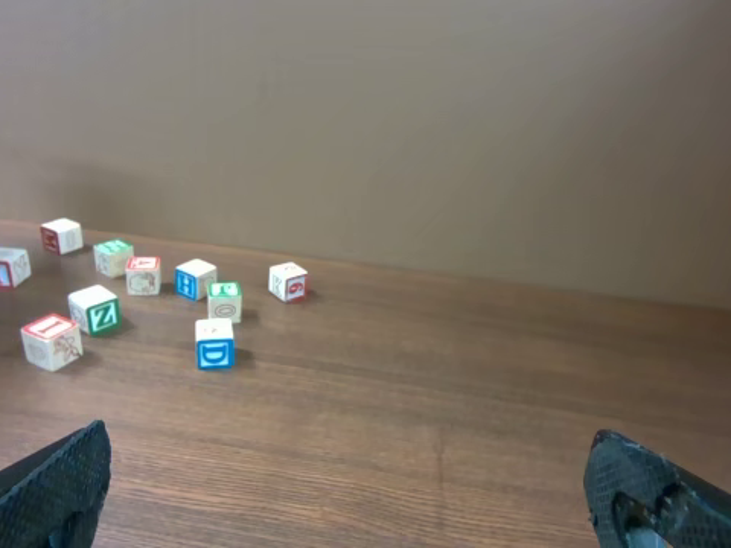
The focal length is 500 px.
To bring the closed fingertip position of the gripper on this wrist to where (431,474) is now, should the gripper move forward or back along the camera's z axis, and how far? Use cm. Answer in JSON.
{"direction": "forward", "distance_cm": 23.4}

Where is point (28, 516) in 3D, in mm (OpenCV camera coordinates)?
(-49, 35, 70)

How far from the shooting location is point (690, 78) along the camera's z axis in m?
0.529

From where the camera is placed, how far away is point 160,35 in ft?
1.715

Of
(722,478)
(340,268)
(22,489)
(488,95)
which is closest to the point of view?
(22,489)

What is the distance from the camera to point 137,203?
0.607 metres

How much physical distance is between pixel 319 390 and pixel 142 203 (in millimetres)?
371

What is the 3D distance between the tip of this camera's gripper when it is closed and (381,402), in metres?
0.302

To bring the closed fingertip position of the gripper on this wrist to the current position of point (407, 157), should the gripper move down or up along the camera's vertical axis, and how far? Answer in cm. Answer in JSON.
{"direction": "up", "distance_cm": 16.9}

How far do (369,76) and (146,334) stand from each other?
0.350 metres

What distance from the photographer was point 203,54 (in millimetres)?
530

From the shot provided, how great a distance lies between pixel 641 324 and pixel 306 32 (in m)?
0.485

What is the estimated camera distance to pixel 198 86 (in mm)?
545

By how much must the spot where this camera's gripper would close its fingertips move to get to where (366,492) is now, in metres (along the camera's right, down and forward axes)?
(0.004, 0.102, 0.214)

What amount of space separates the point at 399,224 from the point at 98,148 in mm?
375

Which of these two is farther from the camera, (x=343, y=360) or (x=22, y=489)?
(x=343, y=360)

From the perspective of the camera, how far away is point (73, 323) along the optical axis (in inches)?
14.93

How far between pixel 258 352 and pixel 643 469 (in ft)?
1.238

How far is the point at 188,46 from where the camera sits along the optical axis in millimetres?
527

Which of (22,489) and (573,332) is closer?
(22,489)

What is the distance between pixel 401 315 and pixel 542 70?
302mm

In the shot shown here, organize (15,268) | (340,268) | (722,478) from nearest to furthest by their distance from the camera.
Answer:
(722,478)
(15,268)
(340,268)

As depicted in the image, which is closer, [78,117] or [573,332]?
[573,332]

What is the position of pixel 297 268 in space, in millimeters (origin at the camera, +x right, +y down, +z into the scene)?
(-71, -6, 516)

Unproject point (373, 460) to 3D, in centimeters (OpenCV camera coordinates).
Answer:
(0.5, 12.6, 33.4)

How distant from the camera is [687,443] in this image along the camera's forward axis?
0.386m

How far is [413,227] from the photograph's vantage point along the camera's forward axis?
2.003 feet
